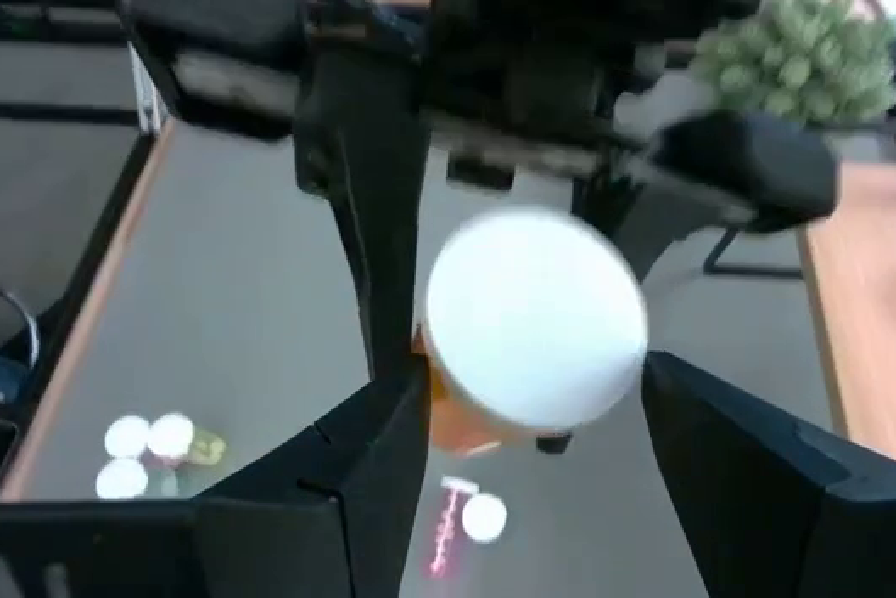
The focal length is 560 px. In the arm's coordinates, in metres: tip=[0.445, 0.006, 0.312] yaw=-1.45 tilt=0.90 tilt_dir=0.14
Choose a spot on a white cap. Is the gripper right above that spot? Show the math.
White cap: pixel (537, 311)
Spot straight below the gripper: (549, 385)
Offset right in the picture ≈ -0.003 m
Offset up in the picture ≈ 0.010 m
Picture right, in the arm's axes = (cos(yaw), sin(yaw)) = (cos(-1.45), sin(-1.45)) = (0.121, -0.993)
Picture up, in the arm's axes = (-sin(yaw), cos(yaw)) = (0.993, 0.121)
Move = offset right · picture right + offset up · picture up = -0.003 · (0.121, -0.993) + 0.010 · (0.993, 0.121) = (0.010, 0.004) m
New position = tip + move = (0.445, 0.006) + (0.010, 0.004) = (0.455, 0.010) m
Distance to move = √(0.010² + 0.004²) = 0.011 m
Lined up (within 0.02 m)? 0.011 < 0.02, so yes
